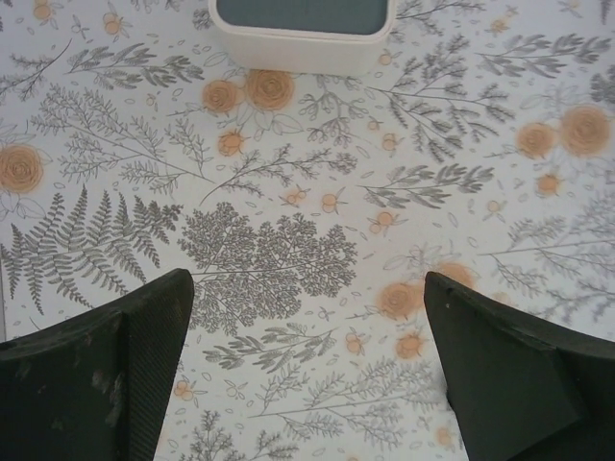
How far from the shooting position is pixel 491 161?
30.7cm

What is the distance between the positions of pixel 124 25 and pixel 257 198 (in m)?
0.179

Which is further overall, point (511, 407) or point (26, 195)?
point (26, 195)

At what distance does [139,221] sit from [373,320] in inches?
8.21

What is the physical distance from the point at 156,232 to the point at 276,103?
0.475 feet

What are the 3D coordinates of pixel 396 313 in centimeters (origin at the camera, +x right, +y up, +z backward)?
(7.6, -6.8, -30.9)

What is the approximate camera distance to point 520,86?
12.07 inches

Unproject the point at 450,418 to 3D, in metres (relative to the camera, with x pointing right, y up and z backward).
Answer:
(0.122, -0.156, -0.311)

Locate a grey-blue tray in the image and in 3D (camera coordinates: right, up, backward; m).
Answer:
(303, 25), at (0.000, 0.138, -0.251)

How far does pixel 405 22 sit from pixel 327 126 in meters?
0.107

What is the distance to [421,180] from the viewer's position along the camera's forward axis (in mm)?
308

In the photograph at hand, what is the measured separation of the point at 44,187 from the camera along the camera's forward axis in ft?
1.010

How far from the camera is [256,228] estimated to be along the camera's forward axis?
30.8 cm

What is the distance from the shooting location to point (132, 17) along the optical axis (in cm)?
30.5

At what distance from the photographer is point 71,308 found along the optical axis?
0.310 m

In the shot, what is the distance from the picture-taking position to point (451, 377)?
0.404 ft

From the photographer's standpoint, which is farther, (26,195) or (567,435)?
(26,195)
